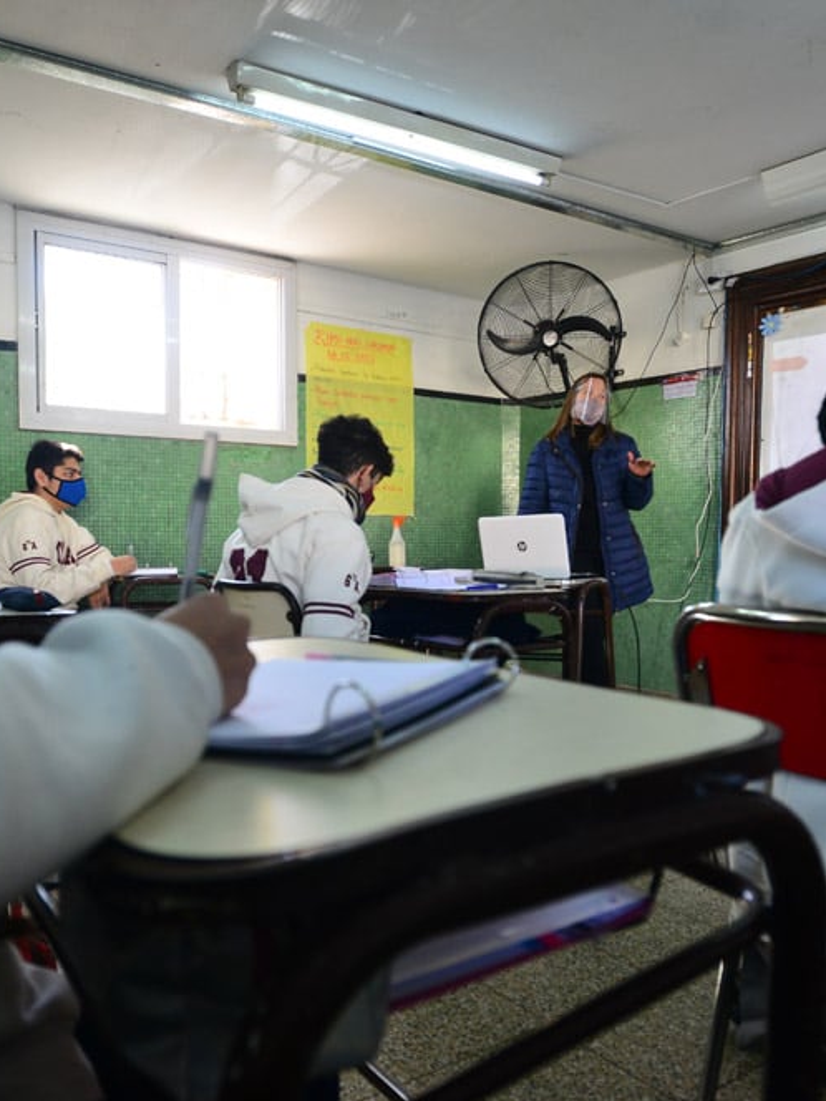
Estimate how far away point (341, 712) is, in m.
0.548
